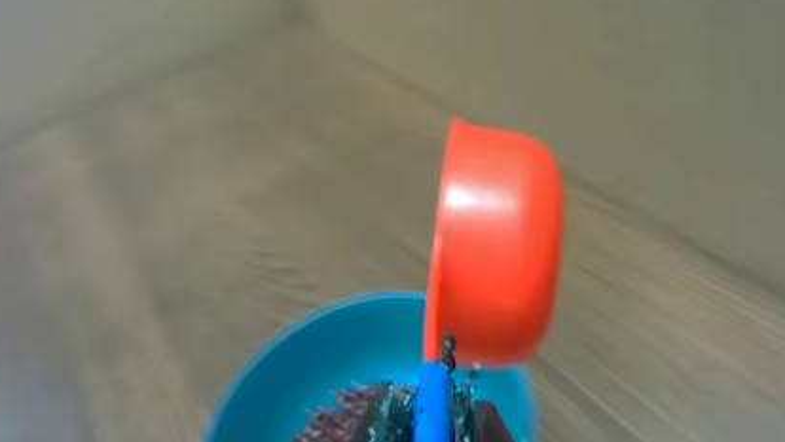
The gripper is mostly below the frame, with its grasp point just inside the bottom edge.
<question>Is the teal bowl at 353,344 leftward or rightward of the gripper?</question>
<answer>left</answer>
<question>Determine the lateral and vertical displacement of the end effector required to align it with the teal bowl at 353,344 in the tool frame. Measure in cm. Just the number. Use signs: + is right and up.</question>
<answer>-6.1, -16.1</answer>
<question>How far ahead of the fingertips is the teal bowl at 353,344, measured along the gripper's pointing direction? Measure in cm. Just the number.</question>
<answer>23.3</answer>
